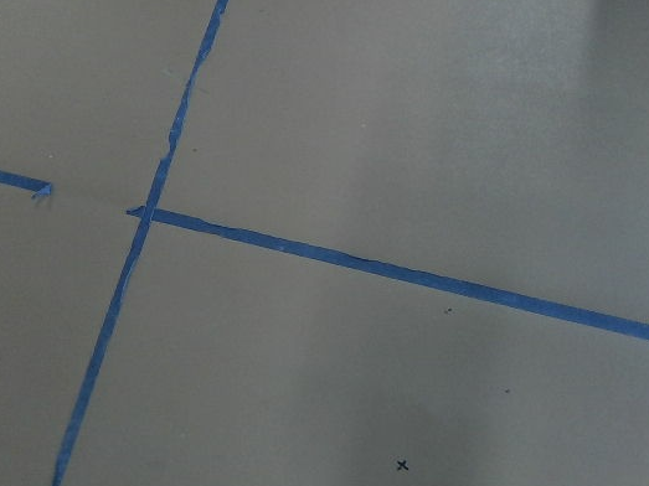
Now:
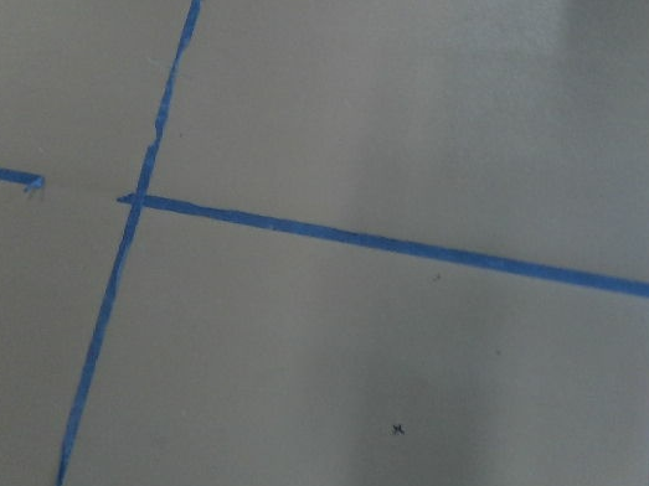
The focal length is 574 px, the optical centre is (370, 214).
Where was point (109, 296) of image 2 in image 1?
[112, 311]
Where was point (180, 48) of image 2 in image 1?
[198, 63]
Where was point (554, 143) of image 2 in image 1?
[570, 179]
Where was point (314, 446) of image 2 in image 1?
[314, 476]
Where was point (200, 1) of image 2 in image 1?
[220, 17]
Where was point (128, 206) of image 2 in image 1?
[137, 219]
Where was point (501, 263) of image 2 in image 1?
[513, 298]
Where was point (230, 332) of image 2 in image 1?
[233, 354]
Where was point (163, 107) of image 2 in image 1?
[177, 121]
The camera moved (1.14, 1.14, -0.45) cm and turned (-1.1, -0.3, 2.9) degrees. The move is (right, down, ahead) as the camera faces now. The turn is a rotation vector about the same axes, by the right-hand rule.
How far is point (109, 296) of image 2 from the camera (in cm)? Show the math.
Match in image 1: (112, 311)
Lens distortion: small
Corrected for the turn = (112, 311) rotated by (1.1, 0.3, -2.9) degrees = (121, 312)
Disparity in y = 312 - 296 = 16 px
Pixels from centre = 312 - 214 = 98 px
Depth = (focal length * move down - pixels from centre * move ahead) / disparity = (574 * 1.14 - 98 * (-0.45)) / 16 = (654.36 - (-44.1)) / 16 = 698.46 / 16 = 43.7 cm
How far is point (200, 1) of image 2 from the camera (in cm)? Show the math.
Match in image 1: (220, 17)
Lens distortion: small
Corrected for the turn = (220, 17) rotated by (1.1, 0.3, -2.9) degrees = (212, 13)
Disparity in x = 212 - 200 = 12 px
Pixels from centre = 212 - 370 = -158 px
Depth = (focal length * move right - pixels from centre * move ahead) / disparity = (574 * 1.14 - (-158) * (-0.45)) / 12 = (654.36 - 71.1) / 12 = 583.26 / 12 = 48.6 cm
